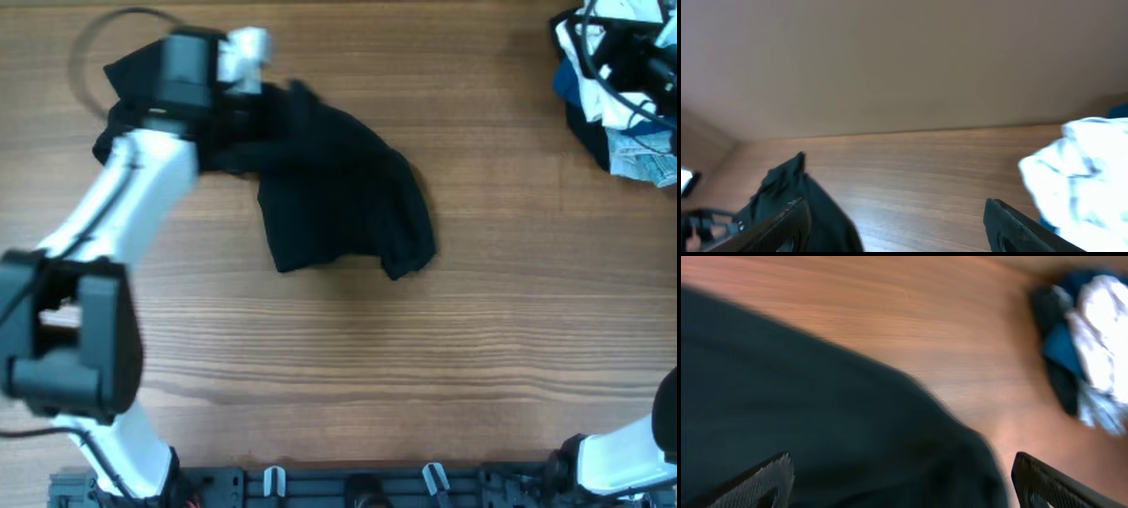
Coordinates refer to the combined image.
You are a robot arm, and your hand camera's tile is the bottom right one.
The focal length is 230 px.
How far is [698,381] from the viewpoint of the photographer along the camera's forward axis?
169 mm

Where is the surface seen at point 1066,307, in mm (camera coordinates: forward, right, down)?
(413, 298, -138)

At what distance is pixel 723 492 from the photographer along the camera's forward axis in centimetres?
6.2

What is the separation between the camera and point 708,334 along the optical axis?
17.8 cm

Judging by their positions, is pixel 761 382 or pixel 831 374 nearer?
pixel 761 382

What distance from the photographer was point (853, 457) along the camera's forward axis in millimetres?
221

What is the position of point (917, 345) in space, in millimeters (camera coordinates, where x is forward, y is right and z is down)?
(289, 16, -47)

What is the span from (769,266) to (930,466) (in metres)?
0.262

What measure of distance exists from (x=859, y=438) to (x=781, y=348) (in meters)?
0.112

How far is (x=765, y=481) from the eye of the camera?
7.6 centimetres

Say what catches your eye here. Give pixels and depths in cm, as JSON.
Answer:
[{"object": "black cloth", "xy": [807, 410], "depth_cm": 20.6}]

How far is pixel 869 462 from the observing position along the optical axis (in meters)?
0.228

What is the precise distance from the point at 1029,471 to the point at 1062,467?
43.5 centimetres

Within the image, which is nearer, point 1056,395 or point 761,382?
point 761,382

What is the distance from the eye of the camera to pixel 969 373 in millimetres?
331

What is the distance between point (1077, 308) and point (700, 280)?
51.7 centimetres

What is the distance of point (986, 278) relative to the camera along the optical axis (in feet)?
1.308

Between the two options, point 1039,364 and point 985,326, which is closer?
point 985,326
